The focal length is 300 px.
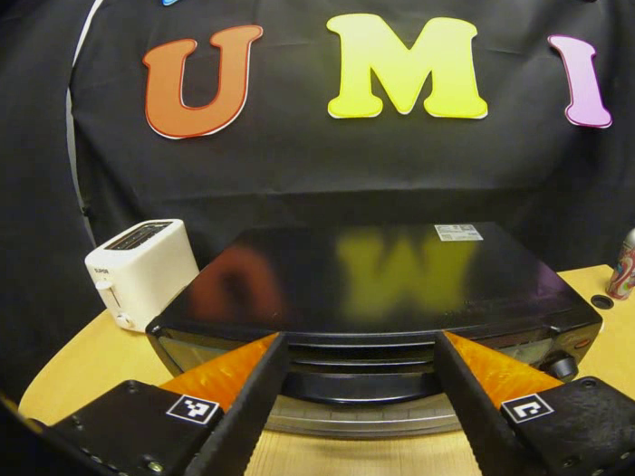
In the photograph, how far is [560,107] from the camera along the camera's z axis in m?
0.40

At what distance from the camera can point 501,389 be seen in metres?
0.07

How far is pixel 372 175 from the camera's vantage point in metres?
0.53

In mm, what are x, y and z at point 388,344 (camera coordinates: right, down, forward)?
(35, 64, 140)

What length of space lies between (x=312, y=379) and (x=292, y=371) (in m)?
0.01

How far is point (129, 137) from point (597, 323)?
835 mm

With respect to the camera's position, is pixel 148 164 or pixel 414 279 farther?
pixel 148 164

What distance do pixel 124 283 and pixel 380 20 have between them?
69.5 cm

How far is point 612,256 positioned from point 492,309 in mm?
781

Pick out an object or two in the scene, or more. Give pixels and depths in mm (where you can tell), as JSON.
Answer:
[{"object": "white toaster", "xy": [142, 272], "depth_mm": 374}, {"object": "drink can", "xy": [629, 257]}, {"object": "knob", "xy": [562, 366], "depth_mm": 122}, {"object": "black electric oven", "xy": [378, 286], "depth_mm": 193}, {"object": "small dark cap", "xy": [601, 301], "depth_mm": 300}]

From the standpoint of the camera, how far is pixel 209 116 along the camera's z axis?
0.53 metres

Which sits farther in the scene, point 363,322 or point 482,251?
point 482,251

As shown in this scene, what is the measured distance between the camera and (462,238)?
0.822 feet

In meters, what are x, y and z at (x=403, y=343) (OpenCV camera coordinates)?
(0.043, 0.064, 0.138)

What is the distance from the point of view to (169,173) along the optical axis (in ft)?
1.88

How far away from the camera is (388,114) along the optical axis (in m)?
0.49

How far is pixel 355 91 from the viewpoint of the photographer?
0.48 m

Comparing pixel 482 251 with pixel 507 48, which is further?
pixel 507 48
